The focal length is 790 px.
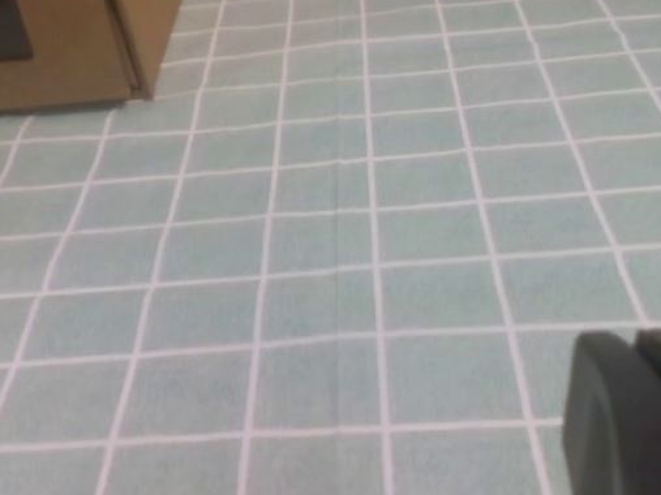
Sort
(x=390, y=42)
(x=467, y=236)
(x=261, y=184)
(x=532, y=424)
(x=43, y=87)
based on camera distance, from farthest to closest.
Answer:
(x=390, y=42), (x=43, y=87), (x=261, y=184), (x=467, y=236), (x=532, y=424)

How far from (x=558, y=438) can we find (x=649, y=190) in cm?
14.3

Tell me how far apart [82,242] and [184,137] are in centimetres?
9.0

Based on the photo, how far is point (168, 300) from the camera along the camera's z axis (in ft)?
1.07

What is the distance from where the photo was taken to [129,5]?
41.9 centimetres

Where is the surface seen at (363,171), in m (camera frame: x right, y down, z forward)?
(0.016, -0.037, 0.384)

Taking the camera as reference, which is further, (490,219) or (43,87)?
(43,87)

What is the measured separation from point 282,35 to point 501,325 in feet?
0.91

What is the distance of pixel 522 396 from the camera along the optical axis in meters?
0.28

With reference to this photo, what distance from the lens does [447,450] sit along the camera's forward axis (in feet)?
0.86

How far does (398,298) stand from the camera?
1.036ft

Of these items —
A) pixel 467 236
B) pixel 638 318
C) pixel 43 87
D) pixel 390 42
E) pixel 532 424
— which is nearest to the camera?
pixel 532 424

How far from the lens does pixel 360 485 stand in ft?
0.83

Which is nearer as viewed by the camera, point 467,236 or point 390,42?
point 467,236

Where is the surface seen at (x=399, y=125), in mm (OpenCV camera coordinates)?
(36, -64, 411)

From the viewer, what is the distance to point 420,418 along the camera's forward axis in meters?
0.27

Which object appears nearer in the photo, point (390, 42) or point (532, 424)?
point (532, 424)

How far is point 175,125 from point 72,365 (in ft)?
0.56

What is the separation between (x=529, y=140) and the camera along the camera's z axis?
15.35 inches

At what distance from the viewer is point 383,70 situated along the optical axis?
0.46m

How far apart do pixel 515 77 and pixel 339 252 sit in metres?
0.17

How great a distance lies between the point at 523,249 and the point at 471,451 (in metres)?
0.10

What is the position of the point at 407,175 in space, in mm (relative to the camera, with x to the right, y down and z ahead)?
(37, -35, 378)
